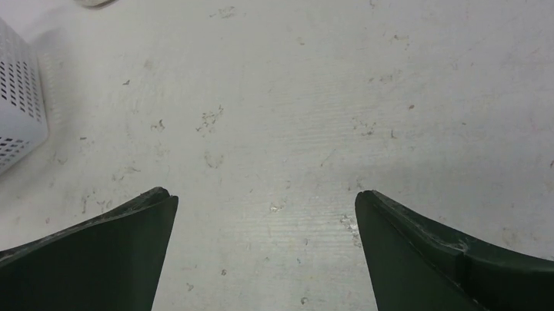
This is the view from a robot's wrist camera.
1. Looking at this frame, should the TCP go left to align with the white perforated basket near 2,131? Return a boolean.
true
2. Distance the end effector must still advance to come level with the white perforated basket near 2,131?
~19.4 centimetres
